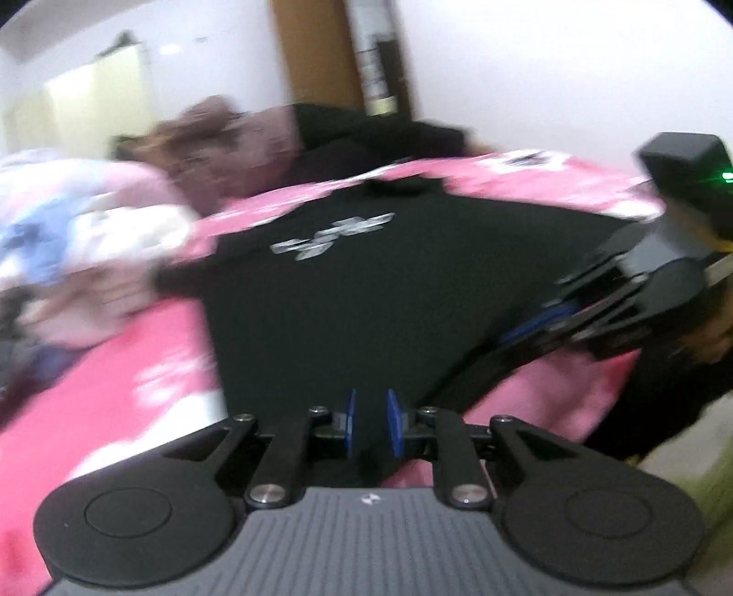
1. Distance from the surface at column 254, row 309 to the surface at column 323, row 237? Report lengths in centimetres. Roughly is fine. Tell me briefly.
I'd say 18 cm.
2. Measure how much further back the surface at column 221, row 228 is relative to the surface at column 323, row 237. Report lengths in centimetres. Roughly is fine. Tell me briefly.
The surface at column 221, row 228 is 23 cm farther back.
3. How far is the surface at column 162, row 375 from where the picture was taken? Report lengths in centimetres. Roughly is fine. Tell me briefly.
Around 28 cm.
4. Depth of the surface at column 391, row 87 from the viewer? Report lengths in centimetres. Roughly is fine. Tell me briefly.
Its depth is about 236 cm.
